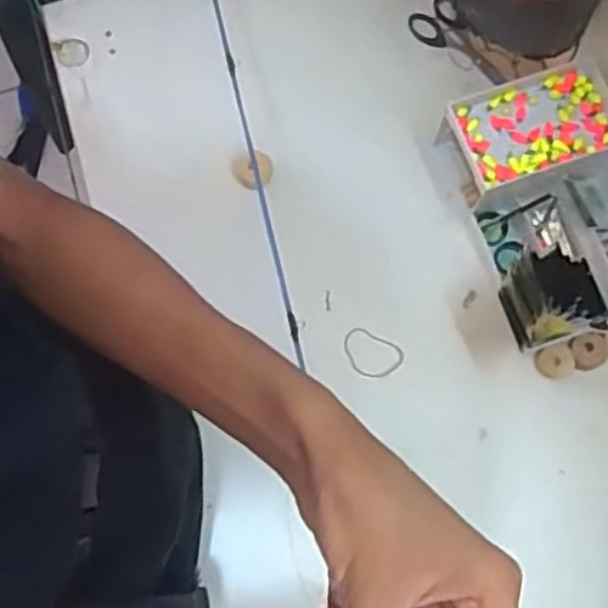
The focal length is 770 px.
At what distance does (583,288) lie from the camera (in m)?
0.648

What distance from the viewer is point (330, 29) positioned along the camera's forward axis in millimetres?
800

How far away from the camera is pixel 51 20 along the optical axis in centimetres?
80.5

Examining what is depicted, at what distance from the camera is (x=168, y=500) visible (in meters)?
0.539

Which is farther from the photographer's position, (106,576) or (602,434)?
(602,434)

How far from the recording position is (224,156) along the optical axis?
76.8cm

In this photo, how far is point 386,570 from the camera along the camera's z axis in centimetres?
31.5

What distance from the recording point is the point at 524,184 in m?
0.714

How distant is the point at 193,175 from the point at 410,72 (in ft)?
0.828

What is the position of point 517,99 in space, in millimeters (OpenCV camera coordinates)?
(196, -189, 694)

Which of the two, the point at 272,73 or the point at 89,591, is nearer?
the point at 89,591

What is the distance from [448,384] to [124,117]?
0.427 metres

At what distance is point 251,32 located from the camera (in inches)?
31.38

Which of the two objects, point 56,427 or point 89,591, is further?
point 89,591

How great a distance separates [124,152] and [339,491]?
21.83 inches

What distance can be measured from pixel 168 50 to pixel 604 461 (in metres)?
0.580

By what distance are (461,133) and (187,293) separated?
38.6 cm

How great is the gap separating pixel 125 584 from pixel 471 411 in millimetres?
362

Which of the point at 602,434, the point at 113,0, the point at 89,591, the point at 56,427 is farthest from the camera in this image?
the point at 113,0

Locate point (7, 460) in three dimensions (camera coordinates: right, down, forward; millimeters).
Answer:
(-145, 75, 383)

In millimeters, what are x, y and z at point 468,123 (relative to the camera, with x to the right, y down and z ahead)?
(149, -165, 688)

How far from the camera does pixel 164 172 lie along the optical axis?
2.567 feet

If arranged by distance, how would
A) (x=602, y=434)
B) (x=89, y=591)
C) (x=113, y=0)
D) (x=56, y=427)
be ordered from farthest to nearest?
1. (x=113, y=0)
2. (x=602, y=434)
3. (x=89, y=591)
4. (x=56, y=427)
